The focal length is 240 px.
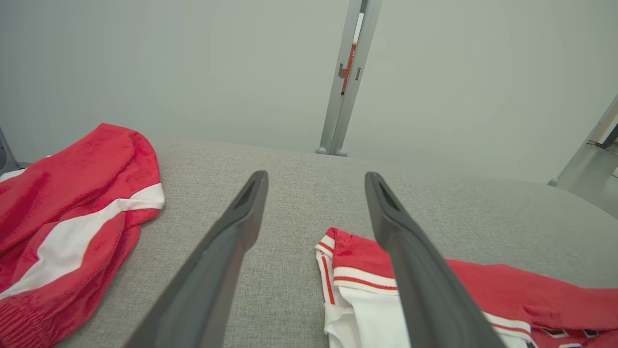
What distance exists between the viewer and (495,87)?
2.362 ft

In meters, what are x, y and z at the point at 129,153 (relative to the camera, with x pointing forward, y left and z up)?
(0.277, 0.214, 0.015)

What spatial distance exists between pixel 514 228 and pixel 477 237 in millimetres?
87

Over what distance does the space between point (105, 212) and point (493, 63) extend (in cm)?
94.4

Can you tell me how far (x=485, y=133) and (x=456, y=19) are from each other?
1.312 feet

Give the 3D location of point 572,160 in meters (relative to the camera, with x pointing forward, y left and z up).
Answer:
(0.888, -1.057, 0.022)

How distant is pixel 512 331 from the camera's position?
18.0cm

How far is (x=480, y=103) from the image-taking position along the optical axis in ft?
2.439

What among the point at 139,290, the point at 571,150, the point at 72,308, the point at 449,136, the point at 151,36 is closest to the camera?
the point at 72,308

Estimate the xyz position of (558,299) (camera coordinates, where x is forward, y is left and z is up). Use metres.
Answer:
(0.204, -0.234, -0.125)

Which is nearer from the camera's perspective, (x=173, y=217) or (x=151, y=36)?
(x=173, y=217)

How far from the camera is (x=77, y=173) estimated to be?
0.241 meters

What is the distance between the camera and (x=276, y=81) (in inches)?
26.07

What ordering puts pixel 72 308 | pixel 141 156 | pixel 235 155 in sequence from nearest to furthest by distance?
pixel 72 308 → pixel 141 156 → pixel 235 155

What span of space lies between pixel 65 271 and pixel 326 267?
205mm

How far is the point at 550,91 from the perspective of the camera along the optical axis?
740mm

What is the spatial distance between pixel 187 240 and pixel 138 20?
2.034ft

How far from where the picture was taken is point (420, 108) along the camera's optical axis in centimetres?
73.5

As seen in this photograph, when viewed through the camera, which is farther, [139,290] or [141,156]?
[141,156]

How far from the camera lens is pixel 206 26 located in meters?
0.580

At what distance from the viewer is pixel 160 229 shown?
233mm

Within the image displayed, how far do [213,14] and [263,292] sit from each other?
0.638 metres

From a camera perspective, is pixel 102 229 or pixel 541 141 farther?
pixel 541 141
